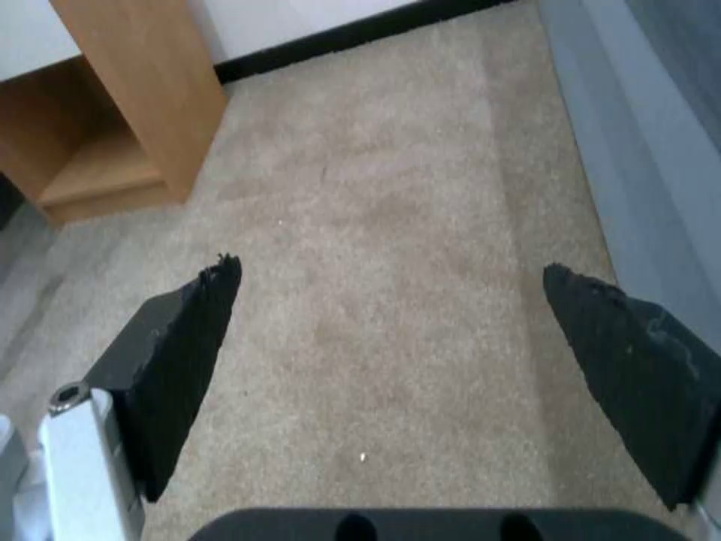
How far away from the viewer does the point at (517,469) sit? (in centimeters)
41.5
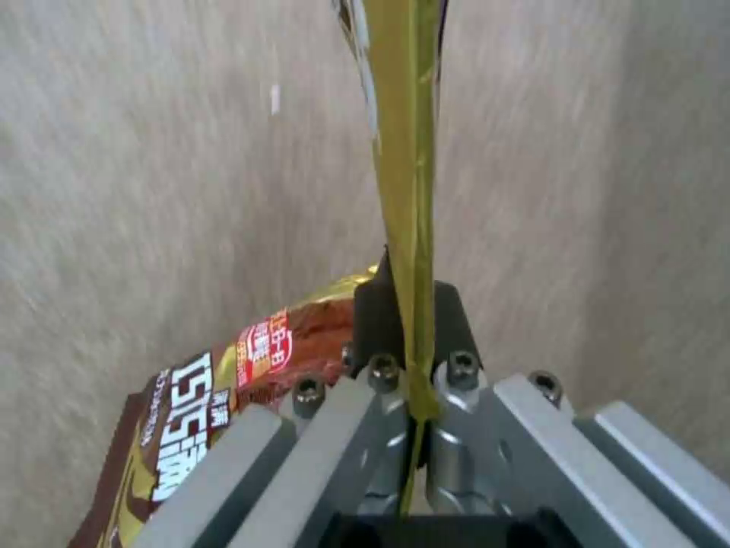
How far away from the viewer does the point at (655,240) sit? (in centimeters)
23.6
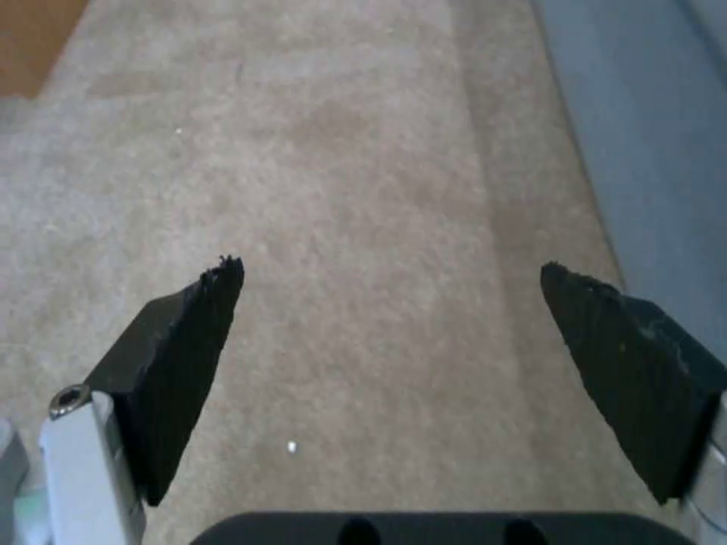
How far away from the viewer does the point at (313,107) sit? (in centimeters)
53.2
